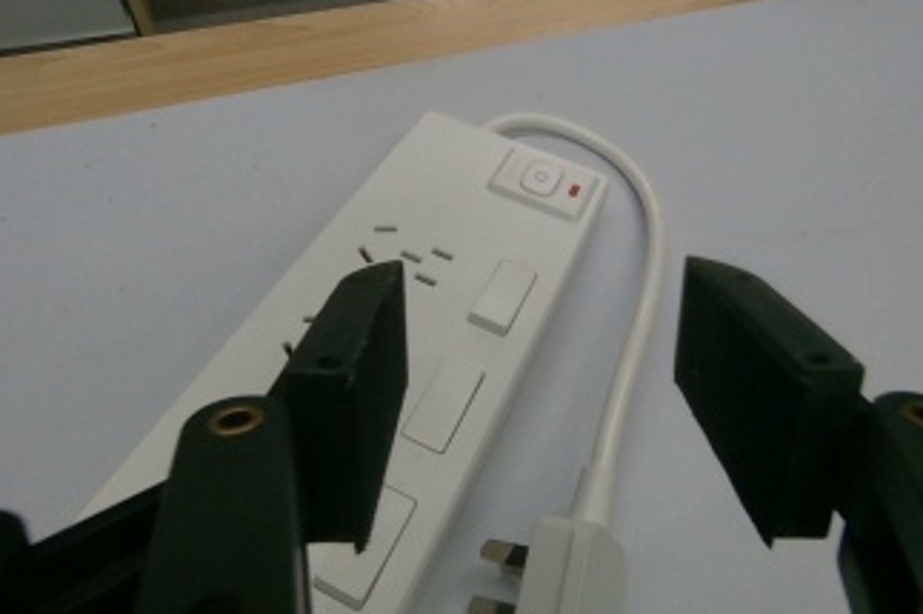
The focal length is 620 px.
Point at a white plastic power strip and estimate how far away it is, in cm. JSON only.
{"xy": [472, 207], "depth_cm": 23.7}
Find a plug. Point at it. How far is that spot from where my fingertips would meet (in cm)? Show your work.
Where the fingertips would meet: pixel (533, 312), depth ~ 11.4 cm
Plug: pixel (570, 566), depth ~ 15.0 cm
Forward = object depth - fingertip depth = 15.0 - 11.4 = 3.6 cm
Right of the fingertips ~ 1.2 cm
Down from the fingertips ~ 6.4 cm
Straight-line distance = sqrt(forward**2 + right**2 + down**2) = sqrt(3.6**2 + 1.2**2 + 6.4**2) = 7.4 cm
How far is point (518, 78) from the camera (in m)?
0.331
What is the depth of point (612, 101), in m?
0.325
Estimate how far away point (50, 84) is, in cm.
32.7
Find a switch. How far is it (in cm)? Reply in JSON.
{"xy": [504, 295], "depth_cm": 21.1}
